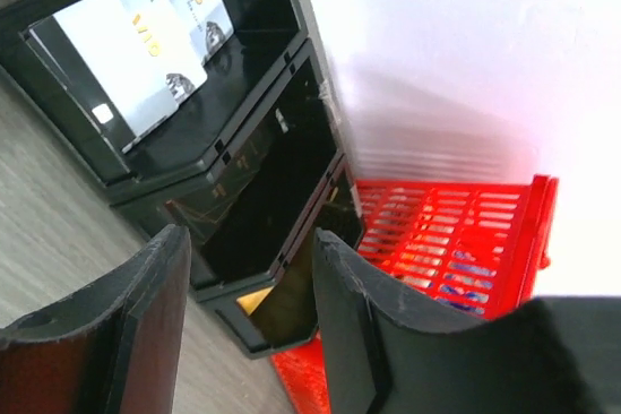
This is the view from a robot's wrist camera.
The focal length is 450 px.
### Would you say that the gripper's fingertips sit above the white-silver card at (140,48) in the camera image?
No.

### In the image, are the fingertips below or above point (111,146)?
In the image, the fingertips are below point (111,146).

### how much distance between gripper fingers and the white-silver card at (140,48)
Looks like 163 millimetres.

